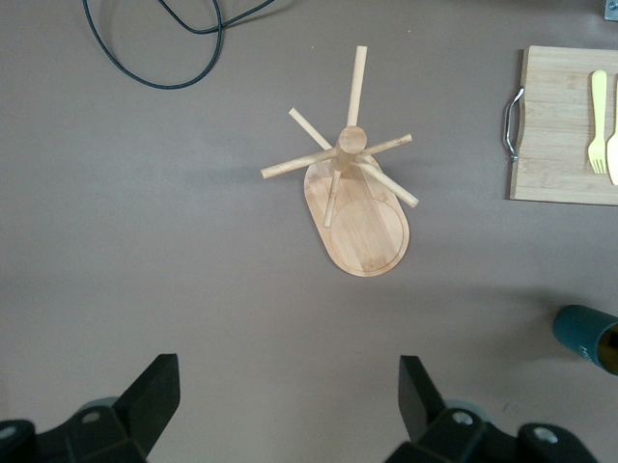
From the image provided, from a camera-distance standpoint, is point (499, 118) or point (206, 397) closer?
point (499, 118)

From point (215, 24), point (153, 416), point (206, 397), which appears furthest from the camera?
point (206, 397)

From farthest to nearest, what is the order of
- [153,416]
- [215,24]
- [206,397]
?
[206,397], [215,24], [153,416]

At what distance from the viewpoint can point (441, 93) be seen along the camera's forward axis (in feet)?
1.964

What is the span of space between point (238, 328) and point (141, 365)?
18.1 centimetres

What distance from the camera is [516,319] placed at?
630 millimetres

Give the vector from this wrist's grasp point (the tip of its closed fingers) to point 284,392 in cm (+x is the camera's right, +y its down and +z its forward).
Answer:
(-3.7, 20.6, 47.6)

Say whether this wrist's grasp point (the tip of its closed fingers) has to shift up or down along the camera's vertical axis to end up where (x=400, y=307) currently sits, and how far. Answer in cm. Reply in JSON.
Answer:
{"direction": "down", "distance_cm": 5.8}

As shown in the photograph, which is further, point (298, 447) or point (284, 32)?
point (298, 447)

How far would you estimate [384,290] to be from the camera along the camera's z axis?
625mm

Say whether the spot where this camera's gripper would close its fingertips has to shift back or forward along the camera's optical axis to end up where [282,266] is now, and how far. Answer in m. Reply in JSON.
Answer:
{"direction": "forward", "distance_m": 0.457}

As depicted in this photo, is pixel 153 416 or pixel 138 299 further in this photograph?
pixel 138 299

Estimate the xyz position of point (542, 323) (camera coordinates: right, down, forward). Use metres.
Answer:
(0.391, 0.150, 0.631)

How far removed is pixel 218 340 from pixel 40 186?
389mm

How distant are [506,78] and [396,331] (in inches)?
17.69

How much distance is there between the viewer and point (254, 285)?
0.624m

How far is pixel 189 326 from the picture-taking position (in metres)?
0.630

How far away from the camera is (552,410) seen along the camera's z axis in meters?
0.643

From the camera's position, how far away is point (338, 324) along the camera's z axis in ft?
2.067

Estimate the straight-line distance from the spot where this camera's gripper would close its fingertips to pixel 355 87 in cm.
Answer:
27.1

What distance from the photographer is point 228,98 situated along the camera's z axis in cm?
59.9

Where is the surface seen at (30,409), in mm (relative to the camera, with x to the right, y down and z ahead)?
(-487, 301, 643)

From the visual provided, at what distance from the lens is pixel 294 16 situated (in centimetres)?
58.9

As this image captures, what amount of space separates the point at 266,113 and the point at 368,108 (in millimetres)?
163

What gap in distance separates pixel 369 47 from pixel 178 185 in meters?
0.379

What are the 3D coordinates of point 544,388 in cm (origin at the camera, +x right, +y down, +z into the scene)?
(40.1, 26.4, 64.0)

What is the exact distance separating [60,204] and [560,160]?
815mm
